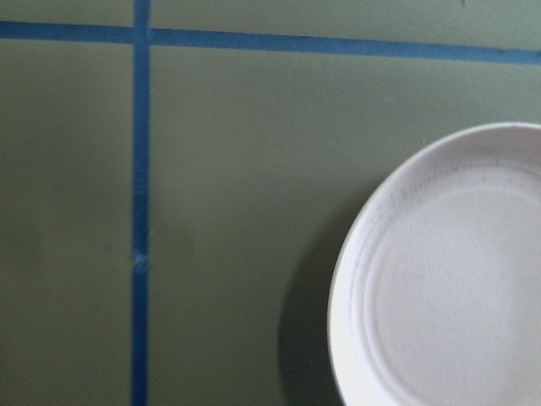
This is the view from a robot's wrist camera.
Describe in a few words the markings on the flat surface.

crossing blue lines

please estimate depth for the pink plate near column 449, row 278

9.8 inches

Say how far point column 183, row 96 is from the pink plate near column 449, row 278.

7.9 inches

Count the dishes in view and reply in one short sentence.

There is one dish in view.

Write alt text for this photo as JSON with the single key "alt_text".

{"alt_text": "A pale, round dish partly in view on a grey-green surface marked with blue lines."}

